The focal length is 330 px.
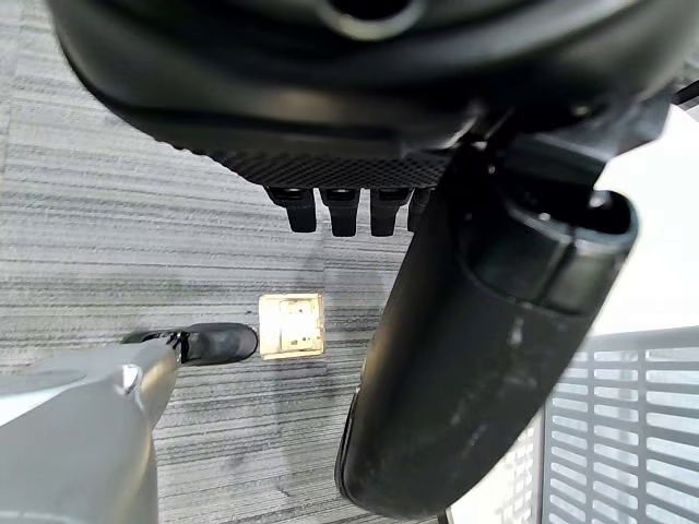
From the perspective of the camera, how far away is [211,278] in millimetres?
565

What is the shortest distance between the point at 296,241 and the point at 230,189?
0.147 meters

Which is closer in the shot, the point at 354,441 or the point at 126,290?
the point at 354,441

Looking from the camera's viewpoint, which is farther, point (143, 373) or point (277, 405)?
point (277, 405)

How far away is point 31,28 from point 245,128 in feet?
2.628

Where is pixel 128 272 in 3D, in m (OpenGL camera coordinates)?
(-0.378, 0.006, -0.526)

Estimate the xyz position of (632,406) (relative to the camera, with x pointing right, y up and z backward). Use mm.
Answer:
(202, -99, -250)

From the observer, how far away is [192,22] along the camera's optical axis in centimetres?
4.1

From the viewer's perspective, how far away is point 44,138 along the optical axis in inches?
20.05

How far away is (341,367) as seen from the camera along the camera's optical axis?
62.6cm

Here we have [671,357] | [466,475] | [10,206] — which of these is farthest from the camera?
[10,206]

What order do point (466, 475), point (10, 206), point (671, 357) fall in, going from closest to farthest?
point (466, 475), point (671, 357), point (10, 206)

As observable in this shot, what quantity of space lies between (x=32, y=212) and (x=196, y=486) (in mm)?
491

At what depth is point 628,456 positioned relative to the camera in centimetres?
24.7

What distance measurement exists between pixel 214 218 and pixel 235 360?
248mm

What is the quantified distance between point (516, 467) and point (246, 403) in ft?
1.412

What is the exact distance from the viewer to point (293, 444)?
583 millimetres

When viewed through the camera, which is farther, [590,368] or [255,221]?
[255,221]

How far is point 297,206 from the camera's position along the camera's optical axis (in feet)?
0.463

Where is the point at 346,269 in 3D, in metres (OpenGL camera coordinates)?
(-0.038, 0.013, -0.653)

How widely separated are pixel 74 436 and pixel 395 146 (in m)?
0.200

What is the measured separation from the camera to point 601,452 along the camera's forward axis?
10.53 inches

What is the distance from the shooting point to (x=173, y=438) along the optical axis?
522mm
